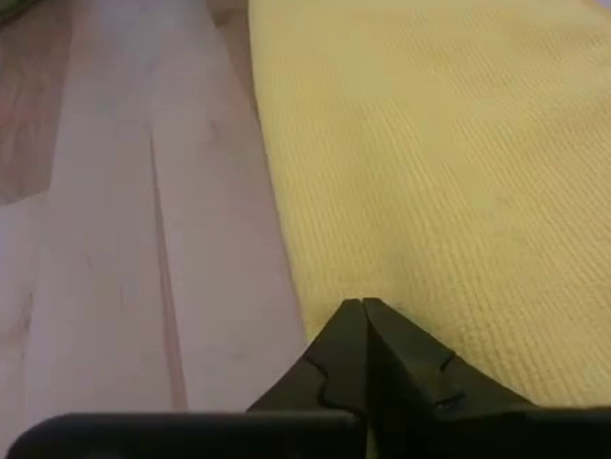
Operator: Say which is nearer to the lens: the spot at (345, 162) or the spot at (349, 320).
Robot: The spot at (349, 320)
Operator: Would you say the spot at (468, 160) sits under 200 mm away from the camera?
Robot: Yes
Operator: Checking: how far is the spot at (349, 320) from the spot at (540, 237)?
Robot: 55 mm
Operator: Looking at this photo, what's the depth of the spot at (540, 237)?
Robot: 109 mm
Operator: Can you measure the spot at (428, 99) to the spot at (468, 160)?
Robot: 32 mm
